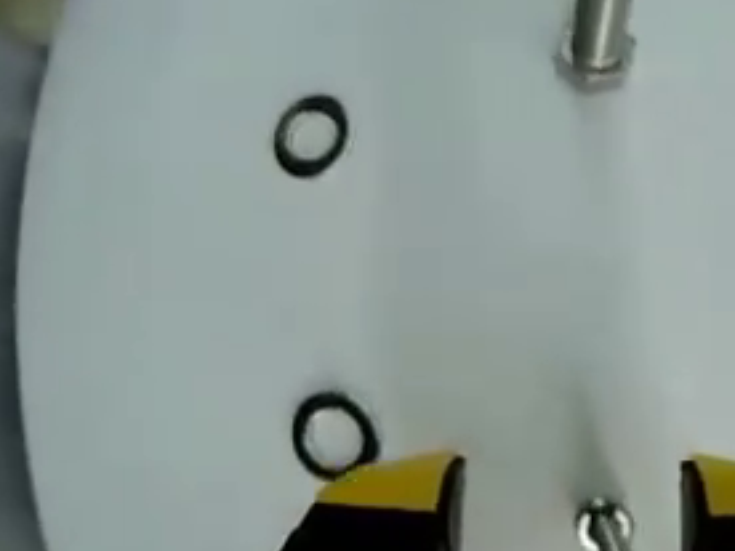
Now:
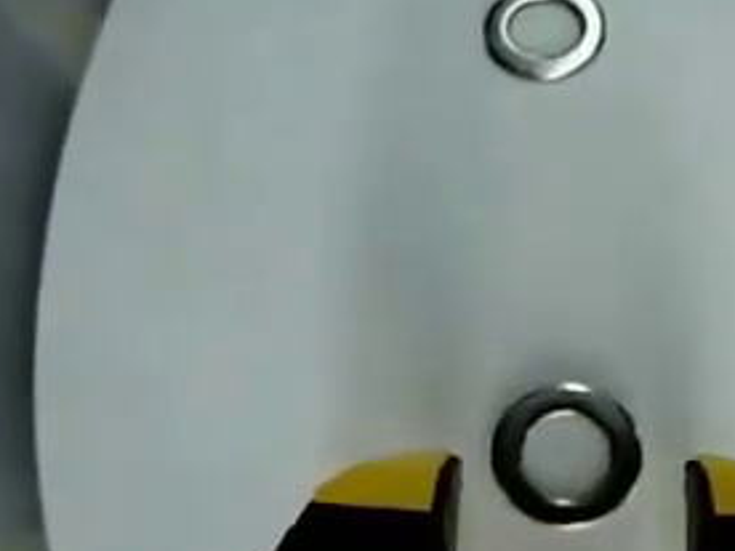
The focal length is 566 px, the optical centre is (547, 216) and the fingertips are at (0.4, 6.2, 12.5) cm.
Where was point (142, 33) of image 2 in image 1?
[62, 147]
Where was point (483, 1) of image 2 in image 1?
[271, 120]
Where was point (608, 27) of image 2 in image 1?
[357, 128]
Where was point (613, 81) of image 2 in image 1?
[360, 171]
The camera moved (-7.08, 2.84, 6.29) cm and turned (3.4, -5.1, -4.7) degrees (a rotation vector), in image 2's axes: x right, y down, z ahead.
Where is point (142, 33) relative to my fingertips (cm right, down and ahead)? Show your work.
Same point in image 1: (62, 147)
Lens distortion: large, but it has little effect on this depth
With the camera's turn undone = (62, 147) rotated by (-3.4, 5.1, 4.7) degrees = (152, 150)
Parallax in y = 150 - 33 = 117 px
Pixels from centre = 150 - 216 = -66 px
Depth = (focal length * move down - pixels from centre * move ahead) / parallax = (566 * 2.84 - (-66) * 6.29) / 117 = (1607.44 - (-415.14)) / 117 = 2022.58 / 117 = 17.3 cm
Right of the camera ~ -16.0 cm
Down from the camera ~ -7.3 cm
From the fingertips = (right, down, depth) - fingertips = (-16.0, -7.3, 17.3) - (0.4, 6.2, 12.5) = (-16.4, -13.5, 4.8) cm
Would the fingertips close on that exact spot? no
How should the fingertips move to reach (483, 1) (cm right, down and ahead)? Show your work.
Same point in image 1: (271, 120)
Lens distortion: too large to triangulate
Estimated depth ~ 16.4 cm
Right of the camera ~ -2.0 cm
Down from the camera ~ -6.6 cm
From the fingertips = (right, down, depth) - fingertips = (-2.0, -6.6, 16.4) - (0.4, 6.2, 12.5) = (-2.4, -12.8, 3.9) cm
Would the fingertips close on that exact spot? no
